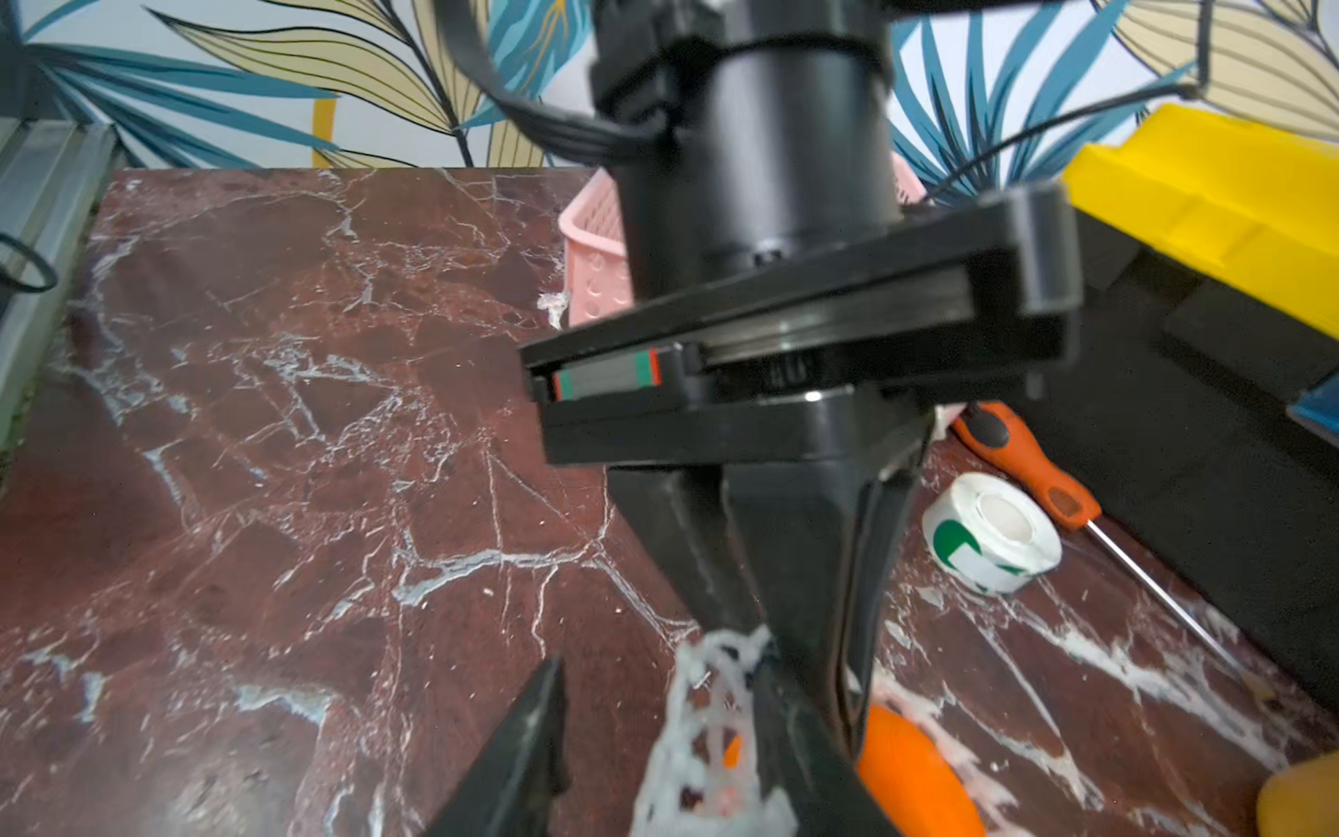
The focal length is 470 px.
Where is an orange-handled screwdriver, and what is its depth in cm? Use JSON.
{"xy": [992, 431], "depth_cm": 29.6}
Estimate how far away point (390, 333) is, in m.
0.282
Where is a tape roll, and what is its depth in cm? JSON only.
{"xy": [992, 538], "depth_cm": 22.7}
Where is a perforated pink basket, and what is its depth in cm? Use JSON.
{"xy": [597, 283], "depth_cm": 25.8}
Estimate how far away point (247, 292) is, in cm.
28.2
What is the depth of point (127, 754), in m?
0.140
